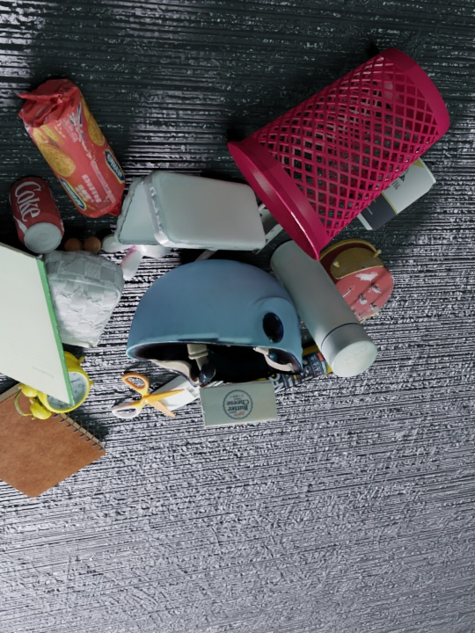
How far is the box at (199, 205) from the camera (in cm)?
103.0
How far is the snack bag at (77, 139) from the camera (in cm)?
93.4
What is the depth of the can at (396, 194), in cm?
113.5
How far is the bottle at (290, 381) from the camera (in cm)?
134.0
